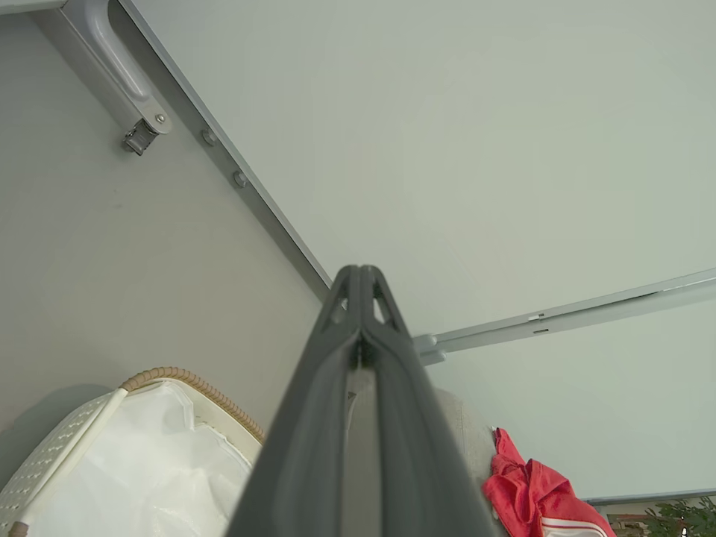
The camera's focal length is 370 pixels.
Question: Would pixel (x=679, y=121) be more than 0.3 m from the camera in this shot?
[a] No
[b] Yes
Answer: b

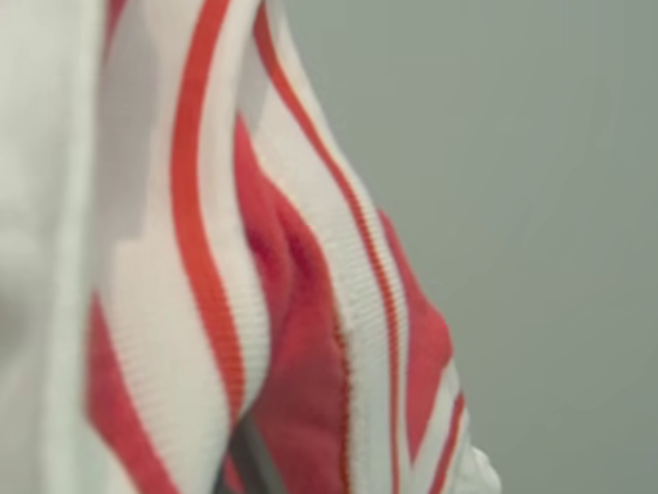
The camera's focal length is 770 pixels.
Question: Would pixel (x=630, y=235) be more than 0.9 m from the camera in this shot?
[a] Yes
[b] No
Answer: b

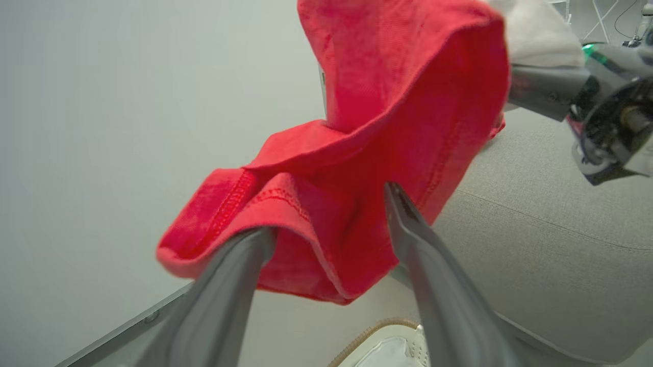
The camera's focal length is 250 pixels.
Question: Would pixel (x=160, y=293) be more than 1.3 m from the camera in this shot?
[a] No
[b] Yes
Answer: a

